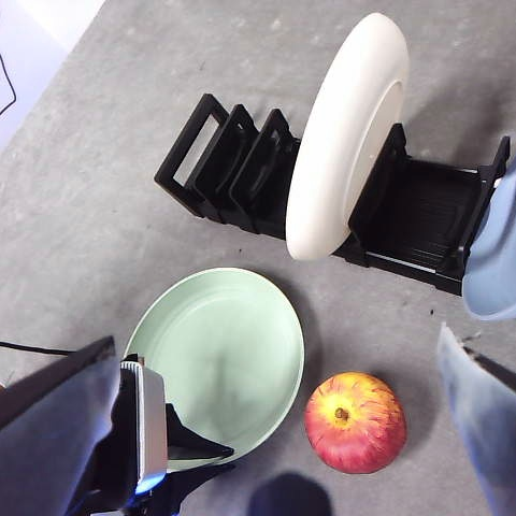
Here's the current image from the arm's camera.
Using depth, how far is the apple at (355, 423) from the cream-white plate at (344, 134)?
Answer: 20.0 centimeters.
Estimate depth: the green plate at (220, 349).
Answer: 47.9 centimeters.
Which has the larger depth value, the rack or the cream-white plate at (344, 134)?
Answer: The rack.
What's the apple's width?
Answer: 7.3 centimeters.
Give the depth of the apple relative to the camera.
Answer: 34.6 centimeters.
